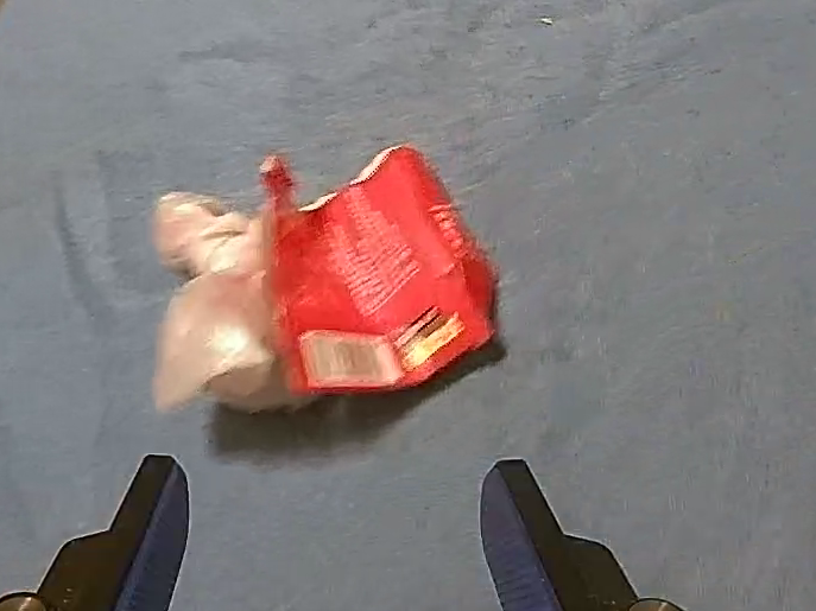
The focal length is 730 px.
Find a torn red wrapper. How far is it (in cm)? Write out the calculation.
Location: (380, 277)
Opposite edges: (270, 279), (485, 259)
Size in the image = √((485 - 270)² + (279 - 259)²) = 216 px
Real size ≈ 6.9 cm
Depth = focal length · real size / size in the image = 730 · 6.9 / 216 = 23.3 cm
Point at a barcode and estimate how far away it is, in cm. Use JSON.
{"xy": [334, 357], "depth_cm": 21.7}
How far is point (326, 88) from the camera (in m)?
0.312
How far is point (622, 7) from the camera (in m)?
0.265
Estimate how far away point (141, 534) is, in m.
0.096
